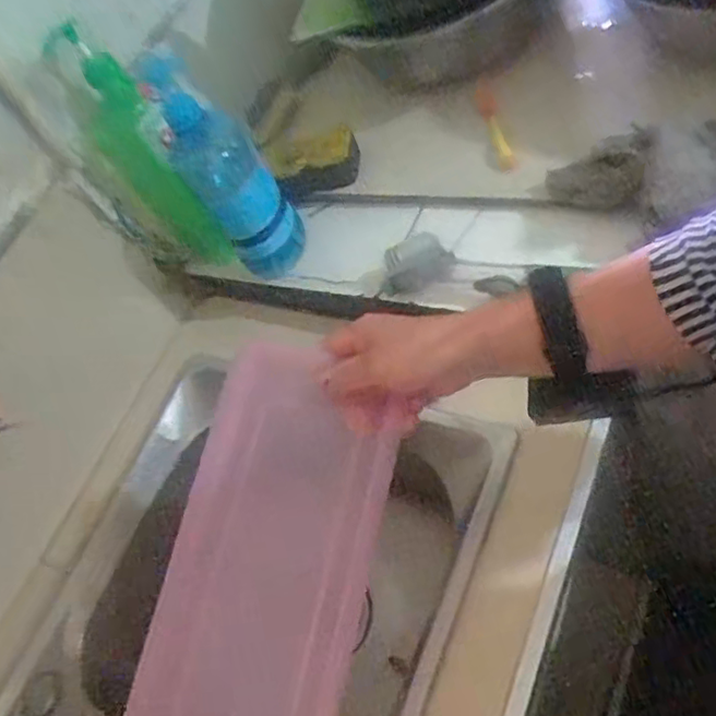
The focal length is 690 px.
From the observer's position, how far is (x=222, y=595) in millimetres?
529

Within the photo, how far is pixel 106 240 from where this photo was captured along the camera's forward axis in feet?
2.49

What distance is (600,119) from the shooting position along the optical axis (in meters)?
0.97

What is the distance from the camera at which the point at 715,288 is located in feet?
1.30

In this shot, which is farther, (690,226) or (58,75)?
(58,75)

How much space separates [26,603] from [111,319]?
1.034 ft

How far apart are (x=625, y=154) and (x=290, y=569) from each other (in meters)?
0.47

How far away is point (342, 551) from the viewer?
535 millimetres

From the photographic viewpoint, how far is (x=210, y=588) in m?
0.53

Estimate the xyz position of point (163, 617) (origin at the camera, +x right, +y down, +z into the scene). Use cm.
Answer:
(-14.8, 19.7, 52.0)

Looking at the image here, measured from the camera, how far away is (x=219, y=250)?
81.7cm

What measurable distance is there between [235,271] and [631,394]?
1.662ft

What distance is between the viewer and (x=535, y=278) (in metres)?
0.45

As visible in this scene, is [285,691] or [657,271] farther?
[285,691]

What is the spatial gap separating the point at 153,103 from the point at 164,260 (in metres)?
0.20

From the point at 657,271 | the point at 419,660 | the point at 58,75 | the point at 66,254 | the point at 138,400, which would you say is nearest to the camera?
the point at 657,271

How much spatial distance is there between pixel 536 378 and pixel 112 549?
544 mm

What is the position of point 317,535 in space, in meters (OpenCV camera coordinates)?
(-0.032, 0.139, 0.539)

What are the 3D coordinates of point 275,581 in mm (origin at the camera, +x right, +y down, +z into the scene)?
(-64, 173, 532)

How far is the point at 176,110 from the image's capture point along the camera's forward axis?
679 mm

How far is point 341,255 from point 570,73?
1.285ft

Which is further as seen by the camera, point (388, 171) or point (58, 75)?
point (388, 171)

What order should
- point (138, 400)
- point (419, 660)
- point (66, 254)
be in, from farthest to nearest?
point (138, 400), point (66, 254), point (419, 660)
